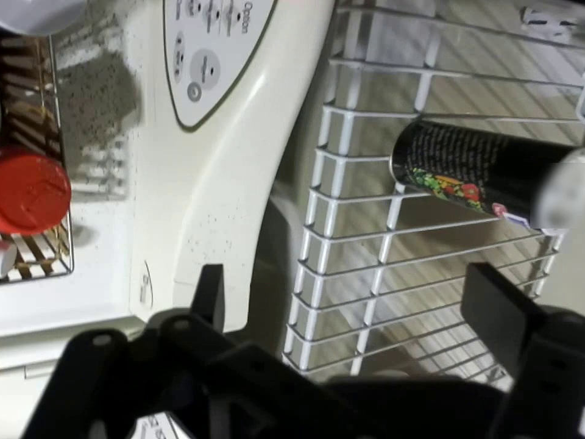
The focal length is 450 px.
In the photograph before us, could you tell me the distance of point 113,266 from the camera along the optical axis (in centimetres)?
52.4

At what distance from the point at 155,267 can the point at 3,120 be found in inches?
8.48

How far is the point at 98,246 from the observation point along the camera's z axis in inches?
19.91

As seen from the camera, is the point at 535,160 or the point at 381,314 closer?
the point at 535,160

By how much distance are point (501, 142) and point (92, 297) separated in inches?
18.73

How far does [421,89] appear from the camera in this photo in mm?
264

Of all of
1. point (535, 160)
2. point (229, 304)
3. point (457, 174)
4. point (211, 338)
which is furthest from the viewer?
point (229, 304)

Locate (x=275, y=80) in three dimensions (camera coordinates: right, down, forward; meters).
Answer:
(-0.015, -0.124, 0.400)

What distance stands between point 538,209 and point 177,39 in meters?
0.35

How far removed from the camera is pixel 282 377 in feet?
0.29

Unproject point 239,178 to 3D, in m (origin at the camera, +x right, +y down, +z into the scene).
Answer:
(-0.055, -0.043, 0.461)

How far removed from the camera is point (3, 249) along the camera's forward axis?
34.3 cm

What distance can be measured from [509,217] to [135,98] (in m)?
0.38

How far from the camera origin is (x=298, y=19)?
0.37 m

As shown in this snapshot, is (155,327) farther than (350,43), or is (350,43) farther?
(350,43)

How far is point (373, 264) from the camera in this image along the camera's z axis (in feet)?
1.00

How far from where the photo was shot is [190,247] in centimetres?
48.7
